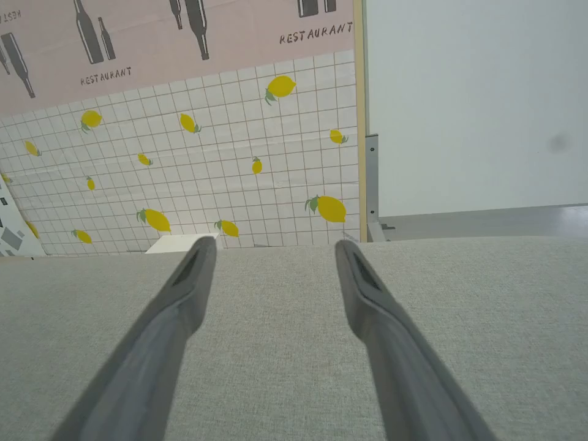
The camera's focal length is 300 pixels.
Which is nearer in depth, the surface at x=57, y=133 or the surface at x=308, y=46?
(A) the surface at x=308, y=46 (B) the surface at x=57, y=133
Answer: (A)
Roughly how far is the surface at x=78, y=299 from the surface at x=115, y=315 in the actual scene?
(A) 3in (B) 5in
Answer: (A)
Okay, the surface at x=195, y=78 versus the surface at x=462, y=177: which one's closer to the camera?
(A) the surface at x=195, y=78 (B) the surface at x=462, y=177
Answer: (A)
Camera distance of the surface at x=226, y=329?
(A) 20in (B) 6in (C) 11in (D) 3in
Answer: (C)
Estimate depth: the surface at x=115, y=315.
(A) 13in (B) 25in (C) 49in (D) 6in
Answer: (A)
